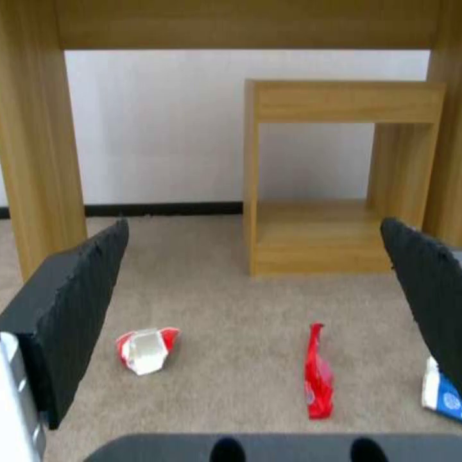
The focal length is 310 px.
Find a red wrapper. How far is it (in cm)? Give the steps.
Pixel: (317, 373)
Opposite edges: (305, 371), (330, 371)
Span in the image = 330 - 305 = 25 px
Physical span ≈ 5.7 cm
Distance = focal length × physical span / span in the image = 310 × 5.7 / 25 = 70.7 cm
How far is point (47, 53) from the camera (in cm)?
93.6
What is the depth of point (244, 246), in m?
1.211
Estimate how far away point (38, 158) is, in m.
0.889
